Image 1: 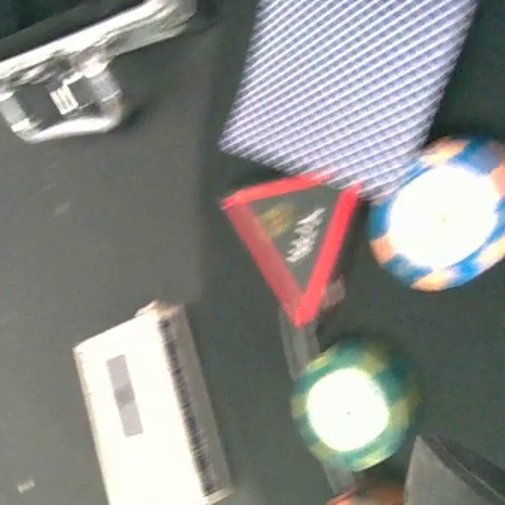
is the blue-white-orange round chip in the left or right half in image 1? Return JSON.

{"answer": "right"}

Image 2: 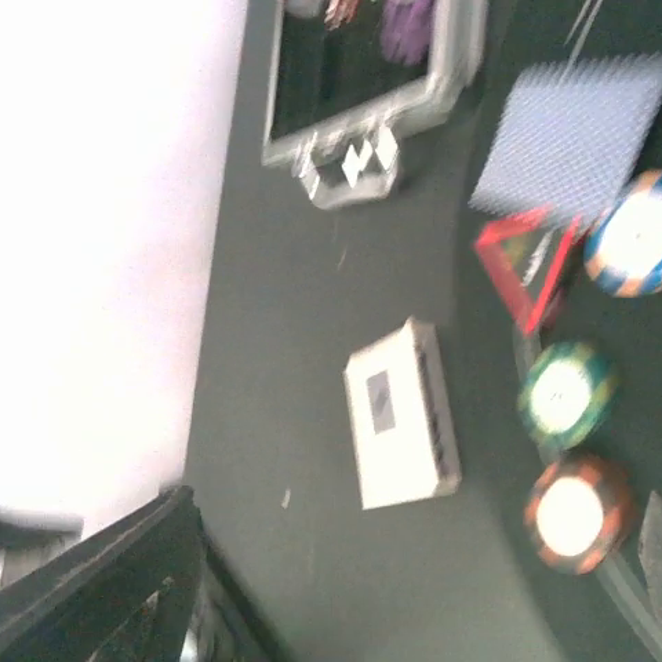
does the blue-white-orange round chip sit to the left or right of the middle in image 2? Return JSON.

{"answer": "right"}

